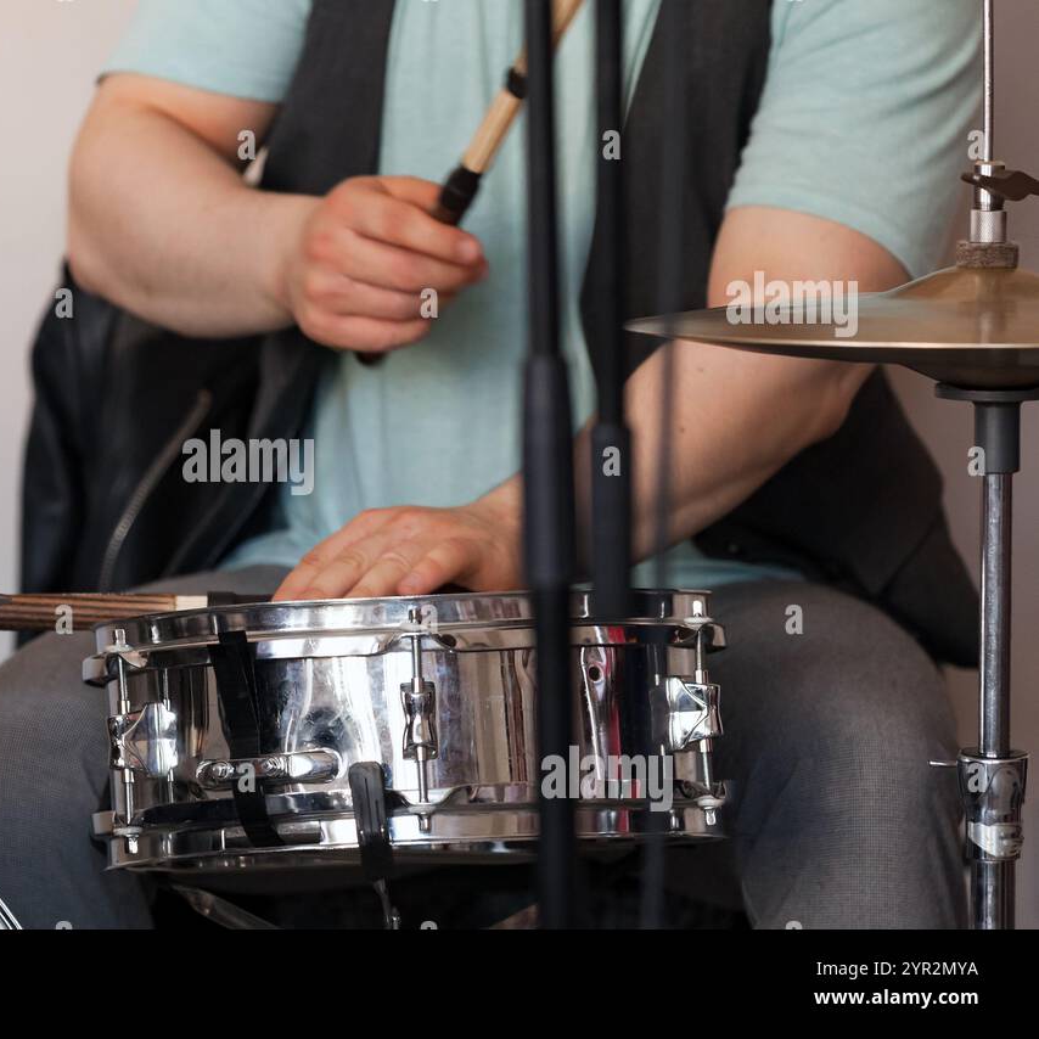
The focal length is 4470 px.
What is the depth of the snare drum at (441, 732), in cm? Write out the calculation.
Opposite edges: (111, 748), (719, 724)
True size ≈ 31.7 cm
Apparent size = √((719 - 111)² + (748 - 724)²) = 608 px
Depth = focal length × true size / apparent size = 4470 × 31.7 / 608 = 233.1 cm
